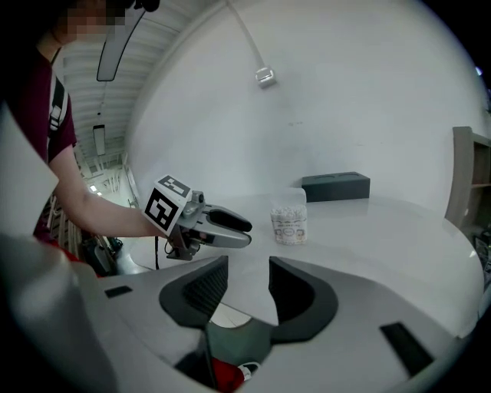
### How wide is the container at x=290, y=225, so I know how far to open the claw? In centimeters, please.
6.9 centimeters

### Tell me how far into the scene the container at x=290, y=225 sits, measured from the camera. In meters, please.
0.207 meters

